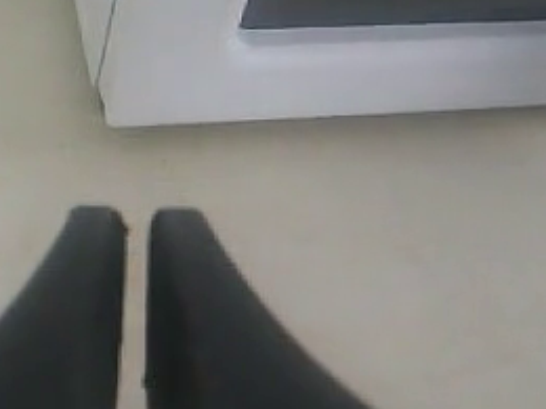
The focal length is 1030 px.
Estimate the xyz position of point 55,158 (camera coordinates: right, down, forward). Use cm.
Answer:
(-10.6, -2.2, 50.1)

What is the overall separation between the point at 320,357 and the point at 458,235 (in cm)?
10.7

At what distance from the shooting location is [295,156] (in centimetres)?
54.1

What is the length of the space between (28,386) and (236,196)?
1.443ft

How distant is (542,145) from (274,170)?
158 millimetres

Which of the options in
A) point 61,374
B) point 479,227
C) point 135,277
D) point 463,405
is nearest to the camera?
point 61,374

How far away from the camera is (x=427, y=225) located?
537 millimetres

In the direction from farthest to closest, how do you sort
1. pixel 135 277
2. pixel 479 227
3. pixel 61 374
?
pixel 479 227, pixel 135 277, pixel 61 374

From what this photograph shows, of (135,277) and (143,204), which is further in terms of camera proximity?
(143,204)

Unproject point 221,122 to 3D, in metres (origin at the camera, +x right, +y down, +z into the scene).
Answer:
(-0.026, -0.042, 0.542)

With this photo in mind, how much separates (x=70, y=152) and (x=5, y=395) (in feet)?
1.443

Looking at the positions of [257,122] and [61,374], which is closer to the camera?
[61,374]

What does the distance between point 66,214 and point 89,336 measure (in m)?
0.406

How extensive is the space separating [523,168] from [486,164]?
0.068ft

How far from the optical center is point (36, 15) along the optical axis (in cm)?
55.3

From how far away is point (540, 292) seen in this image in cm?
53.1

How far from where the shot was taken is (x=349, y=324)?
0.492m

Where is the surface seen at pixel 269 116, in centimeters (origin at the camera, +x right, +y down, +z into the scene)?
(-0.1, -4.4, 52.5)

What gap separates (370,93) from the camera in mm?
532

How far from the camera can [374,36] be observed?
504mm

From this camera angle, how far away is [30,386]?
0.252 feet

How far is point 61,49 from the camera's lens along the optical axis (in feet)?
1.783

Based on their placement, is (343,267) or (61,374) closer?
(61,374)
